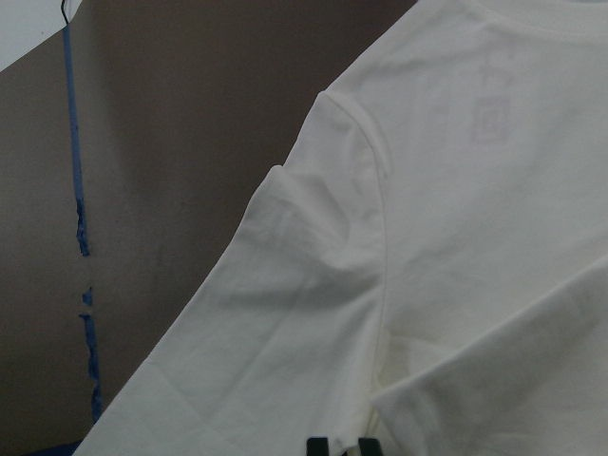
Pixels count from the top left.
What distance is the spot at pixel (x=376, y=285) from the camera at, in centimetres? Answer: Its depth is about 26.2cm.
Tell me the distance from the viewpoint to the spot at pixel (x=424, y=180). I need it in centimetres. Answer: Maybe 26.4cm.
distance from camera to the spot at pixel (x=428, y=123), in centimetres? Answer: Estimated at 27.1cm.
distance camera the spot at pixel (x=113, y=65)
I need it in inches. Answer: About 16.2in from the camera.
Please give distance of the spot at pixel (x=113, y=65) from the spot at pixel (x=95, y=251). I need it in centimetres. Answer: I'd say 17.8cm.
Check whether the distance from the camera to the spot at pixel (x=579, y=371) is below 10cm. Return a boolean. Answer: false
